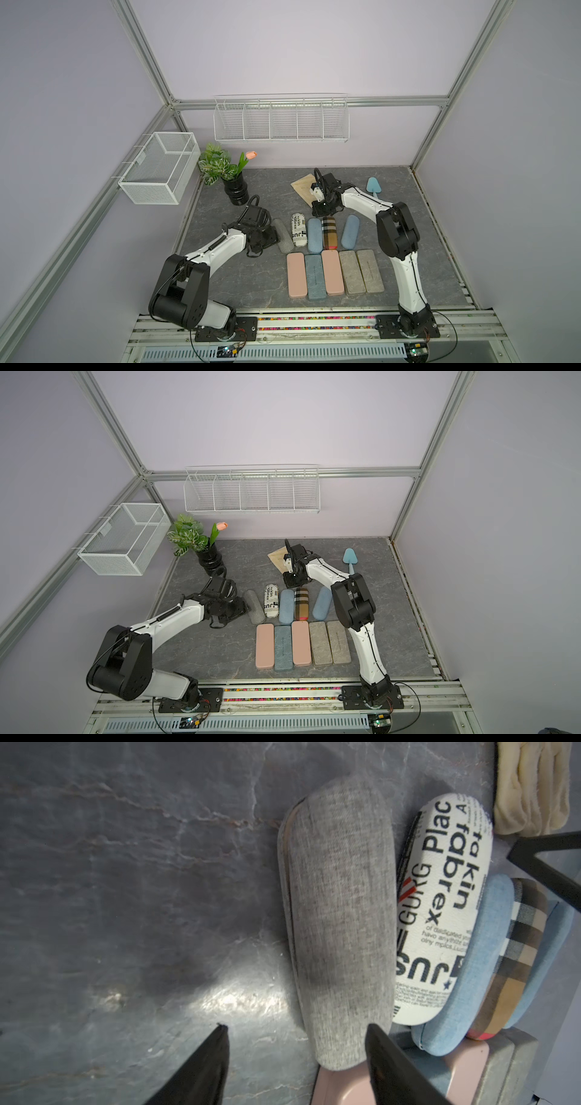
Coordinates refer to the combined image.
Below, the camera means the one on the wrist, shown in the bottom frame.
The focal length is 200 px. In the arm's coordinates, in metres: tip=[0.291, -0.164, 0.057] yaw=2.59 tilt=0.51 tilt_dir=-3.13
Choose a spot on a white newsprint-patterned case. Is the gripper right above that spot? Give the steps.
White newsprint-patterned case: at (440, 892)
Spot straight below the gripper: (264, 991)
Error right in the picture ≈ 0.107 m
Error up in the picture ≈ 0.059 m
Picture right, in the arm's axes = (cos(yaw), sin(yaw)) = (cos(2.59), sin(2.59)) = (-0.852, 0.524)
Picture up, in the arm's axes = (-sin(yaw), cos(yaw)) = (-0.524, -0.852)
Move = error right · picture right + error up · picture up = 0.107 · (-0.852, 0.524) + 0.059 · (-0.524, -0.852) = (-0.122, 0.006) m
New position = tip + move = (0.291, -0.164) + (-0.122, 0.006) = (0.169, -0.158) m
Distance to move = √((-0.122)² + 0.006²) = 0.122 m
Lined up (within 0.02 m)? 0.122 ≥ 0.02, so no
